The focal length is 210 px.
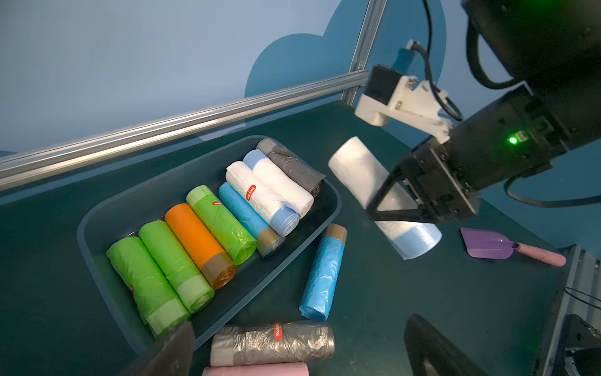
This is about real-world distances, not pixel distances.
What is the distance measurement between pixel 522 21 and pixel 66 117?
0.553m

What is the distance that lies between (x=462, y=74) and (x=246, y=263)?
639mm

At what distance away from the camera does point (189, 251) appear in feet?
1.025

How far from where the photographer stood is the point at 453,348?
7.3 centimetres

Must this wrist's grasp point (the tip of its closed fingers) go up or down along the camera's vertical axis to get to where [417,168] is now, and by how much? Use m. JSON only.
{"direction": "up", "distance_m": 0.078}

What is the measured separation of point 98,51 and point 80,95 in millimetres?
74

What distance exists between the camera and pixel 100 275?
24.5cm

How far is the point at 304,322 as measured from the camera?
28.6 centimetres

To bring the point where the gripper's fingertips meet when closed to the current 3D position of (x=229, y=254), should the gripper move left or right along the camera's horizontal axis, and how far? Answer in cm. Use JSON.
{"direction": "left", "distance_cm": 10.2}

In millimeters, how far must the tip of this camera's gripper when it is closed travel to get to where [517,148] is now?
187

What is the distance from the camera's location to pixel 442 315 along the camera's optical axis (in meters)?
0.354

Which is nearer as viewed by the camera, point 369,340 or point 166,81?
point 369,340

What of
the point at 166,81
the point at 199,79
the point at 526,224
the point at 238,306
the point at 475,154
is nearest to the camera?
the point at 475,154

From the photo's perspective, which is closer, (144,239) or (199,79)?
(144,239)

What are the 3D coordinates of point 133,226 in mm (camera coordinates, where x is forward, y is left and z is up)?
(345, 268, -35)

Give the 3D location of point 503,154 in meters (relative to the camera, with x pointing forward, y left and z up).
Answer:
(0.154, -0.153, 0.034)

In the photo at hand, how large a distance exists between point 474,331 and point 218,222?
454 mm

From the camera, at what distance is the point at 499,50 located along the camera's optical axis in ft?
0.422

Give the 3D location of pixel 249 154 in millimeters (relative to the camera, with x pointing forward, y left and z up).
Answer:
(381, 86, 82)

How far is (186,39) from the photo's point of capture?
1.250 ft

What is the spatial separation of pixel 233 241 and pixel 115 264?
6.15 inches

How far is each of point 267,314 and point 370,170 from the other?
0.786 feet

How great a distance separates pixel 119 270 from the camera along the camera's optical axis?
283mm

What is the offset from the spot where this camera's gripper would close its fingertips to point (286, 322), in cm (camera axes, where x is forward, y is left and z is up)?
(21.6, 1.5, -11.5)

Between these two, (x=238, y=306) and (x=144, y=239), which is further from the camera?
(x=144, y=239)

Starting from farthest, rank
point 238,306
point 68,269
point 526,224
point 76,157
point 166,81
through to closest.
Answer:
point 526,224
point 166,81
point 76,157
point 68,269
point 238,306

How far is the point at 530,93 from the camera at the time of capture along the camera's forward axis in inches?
5.54
